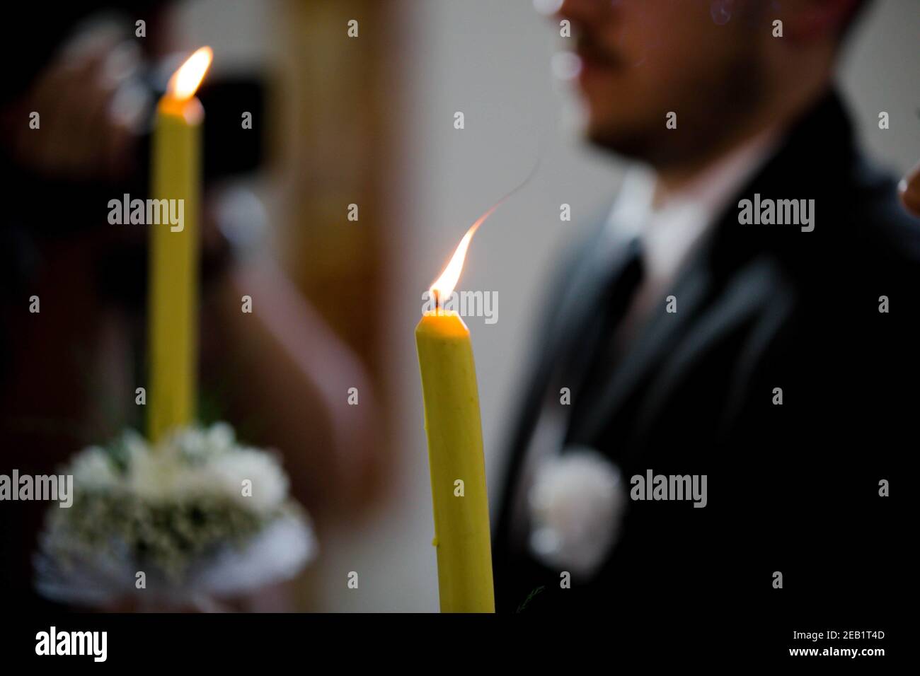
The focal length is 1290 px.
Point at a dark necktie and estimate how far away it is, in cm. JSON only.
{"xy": [600, 338], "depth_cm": 106.7}
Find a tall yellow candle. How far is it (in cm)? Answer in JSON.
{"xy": [175, 248], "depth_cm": 71.1}
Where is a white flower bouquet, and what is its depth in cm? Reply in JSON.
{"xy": [171, 522], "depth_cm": 68.5}
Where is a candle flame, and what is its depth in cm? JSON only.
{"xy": [461, 248], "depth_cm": 56.4}
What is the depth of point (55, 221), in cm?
90.8
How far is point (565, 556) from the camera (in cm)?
94.3
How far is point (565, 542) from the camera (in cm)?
94.0
